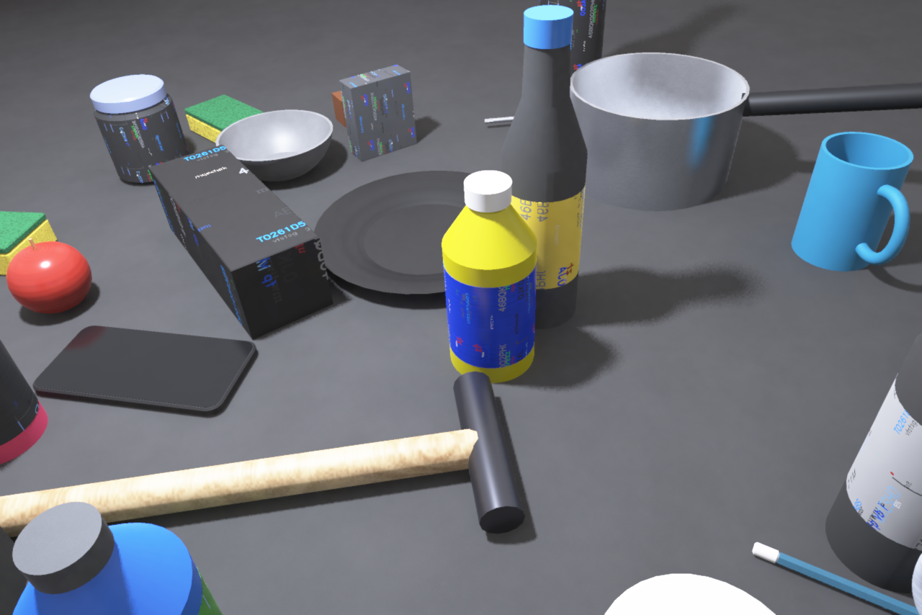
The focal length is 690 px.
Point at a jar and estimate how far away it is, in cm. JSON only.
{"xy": [137, 125], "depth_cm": 71.5}
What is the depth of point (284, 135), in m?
0.80
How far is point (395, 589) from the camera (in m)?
0.38
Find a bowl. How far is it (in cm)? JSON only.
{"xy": [279, 142], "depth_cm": 80.0}
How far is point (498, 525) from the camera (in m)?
0.40
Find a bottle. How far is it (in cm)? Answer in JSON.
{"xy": [490, 281], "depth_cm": 44.4}
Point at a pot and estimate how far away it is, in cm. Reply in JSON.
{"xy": [688, 146], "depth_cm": 62.8}
